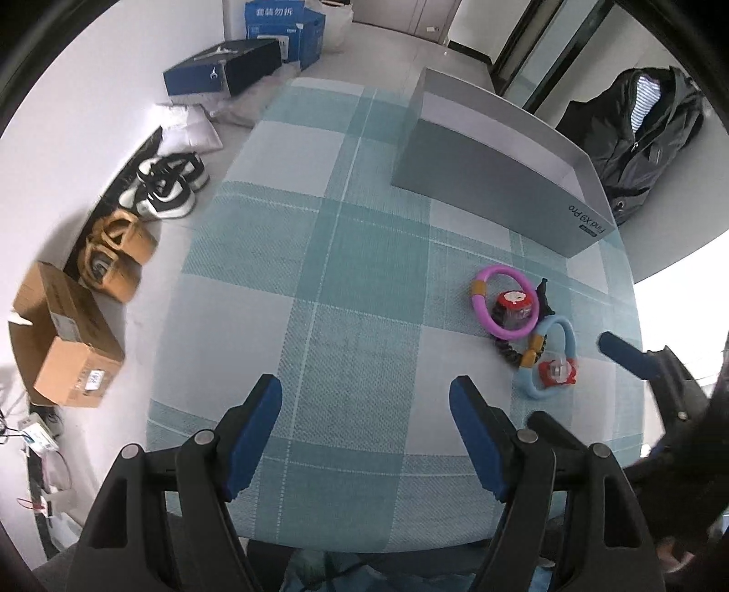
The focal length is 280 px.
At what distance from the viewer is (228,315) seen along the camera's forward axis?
14.0 cm

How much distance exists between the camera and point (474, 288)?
162 mm

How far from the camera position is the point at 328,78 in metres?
0.888

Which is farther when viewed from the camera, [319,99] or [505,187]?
[319,99]

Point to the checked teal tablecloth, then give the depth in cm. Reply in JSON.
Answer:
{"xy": [319, 255], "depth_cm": 16.1}

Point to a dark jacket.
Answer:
(638, 137)

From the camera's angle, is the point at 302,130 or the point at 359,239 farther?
the point at 302,130

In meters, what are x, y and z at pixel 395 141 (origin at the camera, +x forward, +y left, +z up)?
(0.204, -0.026, 0.142)

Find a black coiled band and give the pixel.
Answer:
(509,353)

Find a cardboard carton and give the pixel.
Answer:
(64, 337)

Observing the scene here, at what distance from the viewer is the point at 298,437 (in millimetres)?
131

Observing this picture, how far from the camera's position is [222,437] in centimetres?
7.1

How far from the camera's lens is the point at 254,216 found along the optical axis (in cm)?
16.0

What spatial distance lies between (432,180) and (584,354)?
0.619 feet

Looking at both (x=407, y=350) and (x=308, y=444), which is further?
(x=407, y=350)

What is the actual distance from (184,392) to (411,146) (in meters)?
0.193

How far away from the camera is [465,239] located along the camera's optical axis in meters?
0.187

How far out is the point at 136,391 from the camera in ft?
1.501

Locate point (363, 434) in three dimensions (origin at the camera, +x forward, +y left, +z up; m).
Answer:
(0.138, 0.000, -0.065)

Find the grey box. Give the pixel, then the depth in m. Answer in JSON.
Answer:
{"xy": [492, 182], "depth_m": 0.160}

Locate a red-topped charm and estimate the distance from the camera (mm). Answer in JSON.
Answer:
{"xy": [514, 304], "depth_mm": 157}

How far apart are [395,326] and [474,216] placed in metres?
0.112

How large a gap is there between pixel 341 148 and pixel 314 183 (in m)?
0.045
